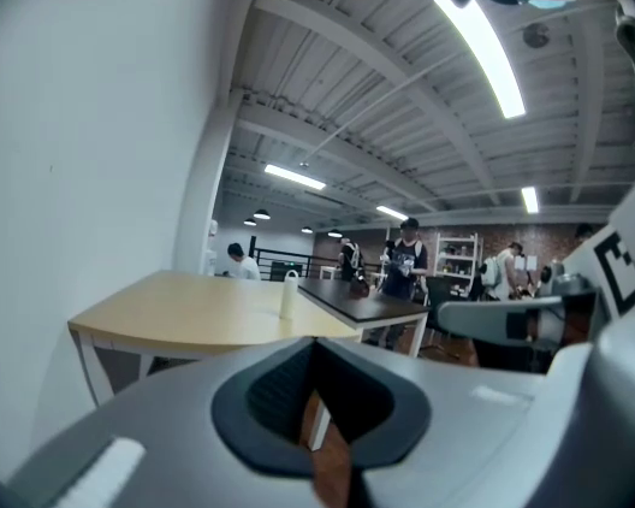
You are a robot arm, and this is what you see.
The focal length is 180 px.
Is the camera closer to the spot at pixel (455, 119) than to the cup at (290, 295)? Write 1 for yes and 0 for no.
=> 0
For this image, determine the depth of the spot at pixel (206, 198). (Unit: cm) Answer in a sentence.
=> I'd say 158 cm.
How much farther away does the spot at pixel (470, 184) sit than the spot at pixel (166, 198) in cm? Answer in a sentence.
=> My estimate is 192 cm.
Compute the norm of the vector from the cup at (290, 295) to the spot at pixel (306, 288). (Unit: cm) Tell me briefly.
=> Estimated: 74 cm.
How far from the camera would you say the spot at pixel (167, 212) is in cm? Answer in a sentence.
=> The depth is 106 cm.
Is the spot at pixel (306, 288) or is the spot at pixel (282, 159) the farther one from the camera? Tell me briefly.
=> Farther: the spot at pixel (282, 159)
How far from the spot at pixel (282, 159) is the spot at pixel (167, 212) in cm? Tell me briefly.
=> Somewhere around 285 cm.
